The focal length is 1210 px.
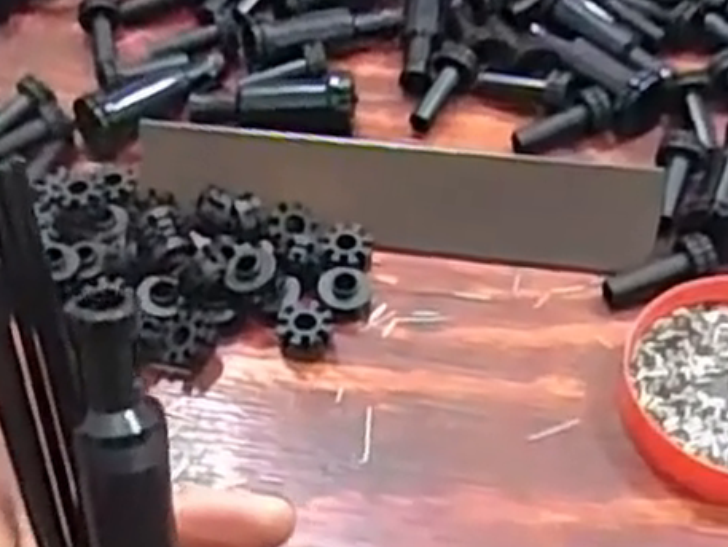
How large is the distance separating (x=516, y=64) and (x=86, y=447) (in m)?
0.339

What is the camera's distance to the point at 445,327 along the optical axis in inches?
16.79

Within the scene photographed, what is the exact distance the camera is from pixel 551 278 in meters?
0.439

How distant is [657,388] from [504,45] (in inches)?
6.98

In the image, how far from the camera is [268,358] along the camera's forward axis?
0.419 metres

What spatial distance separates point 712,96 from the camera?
49.7cm

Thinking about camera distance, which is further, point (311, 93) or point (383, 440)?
point (311, 93)

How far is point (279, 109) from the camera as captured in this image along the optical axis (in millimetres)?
484

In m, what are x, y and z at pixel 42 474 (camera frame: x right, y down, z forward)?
(-0.058, 0.036, 0.213)

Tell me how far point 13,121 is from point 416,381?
0.201 m

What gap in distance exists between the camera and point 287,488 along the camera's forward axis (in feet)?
1.249

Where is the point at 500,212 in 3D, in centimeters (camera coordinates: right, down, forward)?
(5.4, -2.4, 49.0)

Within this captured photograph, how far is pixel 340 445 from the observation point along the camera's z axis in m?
0.395

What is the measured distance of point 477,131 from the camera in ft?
1.626

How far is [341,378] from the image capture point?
41.3cm

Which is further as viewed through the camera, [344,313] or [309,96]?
[309,96]

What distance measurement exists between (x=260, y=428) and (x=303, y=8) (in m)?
0.203

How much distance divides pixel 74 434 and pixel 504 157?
30.9cm

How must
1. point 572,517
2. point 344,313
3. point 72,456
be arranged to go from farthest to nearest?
point 344,313 → point 572,517 → point 72,456

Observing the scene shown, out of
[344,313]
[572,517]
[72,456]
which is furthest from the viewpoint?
[344,313]

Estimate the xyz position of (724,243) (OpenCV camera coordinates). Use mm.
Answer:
(124, -10, 429)

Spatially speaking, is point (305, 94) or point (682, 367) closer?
point (682, 367)
